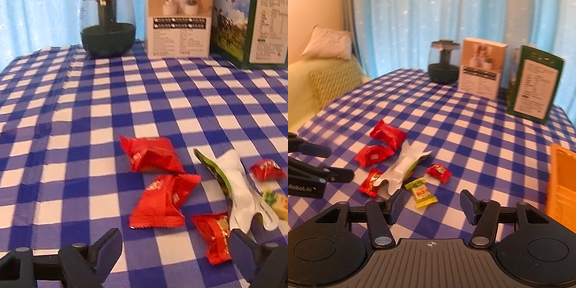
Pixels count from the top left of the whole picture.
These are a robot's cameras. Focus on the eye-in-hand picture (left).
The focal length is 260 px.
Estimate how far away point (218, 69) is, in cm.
47.4
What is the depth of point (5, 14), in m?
0.656
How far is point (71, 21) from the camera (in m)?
0.719
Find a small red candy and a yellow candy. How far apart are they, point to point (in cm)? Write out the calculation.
Small red candy: pixel (266, 169), depth ≈ 26.4 cm
Yellow candy: pixel (285, 207), depth ≈ 23.3 cm
Offset across the image ≈ 3.8 cm
Depth offset = 26.4 − 23.3 = 3.1 cm
Straight-line distance = √(offset across the image² + depth offset²) = √(3.8² + 3.1²) = 4.9 cm
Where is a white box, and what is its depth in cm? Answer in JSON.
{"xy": [178, 13], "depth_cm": 46.0}
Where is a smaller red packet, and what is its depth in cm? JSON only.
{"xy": [214, 236], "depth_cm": 20.2}
